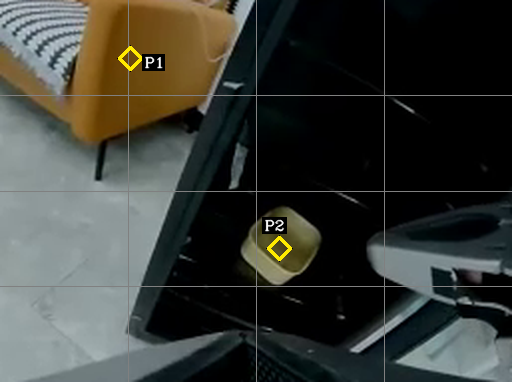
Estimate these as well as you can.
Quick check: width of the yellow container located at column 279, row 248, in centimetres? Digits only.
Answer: 12.0
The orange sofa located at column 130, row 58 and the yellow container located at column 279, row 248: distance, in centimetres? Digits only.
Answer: 55.7
